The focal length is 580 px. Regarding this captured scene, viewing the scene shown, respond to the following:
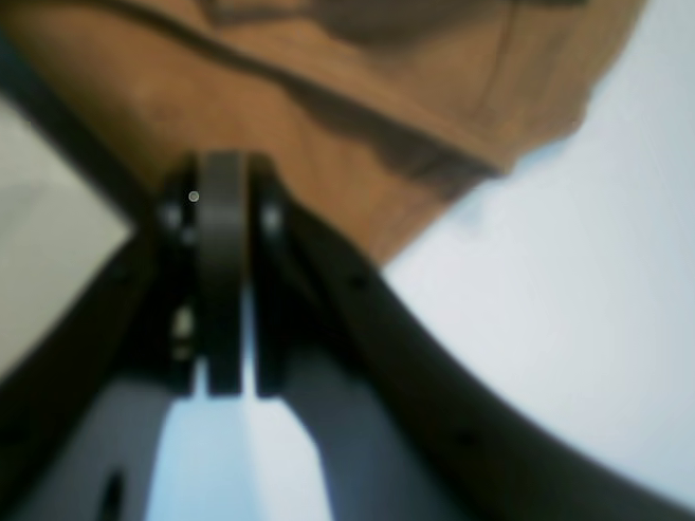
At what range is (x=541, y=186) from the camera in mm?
231

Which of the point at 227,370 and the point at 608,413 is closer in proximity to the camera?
the point at 227,370

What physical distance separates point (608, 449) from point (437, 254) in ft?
0.36

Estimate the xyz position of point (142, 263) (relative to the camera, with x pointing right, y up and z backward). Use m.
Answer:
(-0.031, -0.001, -0.084)

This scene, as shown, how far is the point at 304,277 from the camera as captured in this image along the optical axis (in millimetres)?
88

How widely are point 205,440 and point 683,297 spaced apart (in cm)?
20.9

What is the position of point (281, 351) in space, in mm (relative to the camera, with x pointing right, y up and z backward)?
(-11, -15, -97)

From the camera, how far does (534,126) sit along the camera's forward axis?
200mm

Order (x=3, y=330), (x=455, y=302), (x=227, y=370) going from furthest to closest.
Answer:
(x=455, y=302) > (x=3, y=330) > (x=227, y=370)

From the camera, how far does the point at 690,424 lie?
0.27 metres

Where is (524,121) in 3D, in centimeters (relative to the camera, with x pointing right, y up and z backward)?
(5.5, 4.5, -19.8)

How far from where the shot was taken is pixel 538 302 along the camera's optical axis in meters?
0.23

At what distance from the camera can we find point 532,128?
200 mm

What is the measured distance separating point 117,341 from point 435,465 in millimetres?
38

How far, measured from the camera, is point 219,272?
0.09 meters

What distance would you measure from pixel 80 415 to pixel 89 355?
0.01 m

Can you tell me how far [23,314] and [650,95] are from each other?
254 mm

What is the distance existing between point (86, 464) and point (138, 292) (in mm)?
26

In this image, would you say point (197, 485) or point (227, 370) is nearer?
point (227, 370)

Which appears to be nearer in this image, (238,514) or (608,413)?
(238,514)

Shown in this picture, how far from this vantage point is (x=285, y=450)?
180 millimetres

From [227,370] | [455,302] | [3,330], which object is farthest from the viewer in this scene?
[455,302]

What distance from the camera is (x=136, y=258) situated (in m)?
0.09
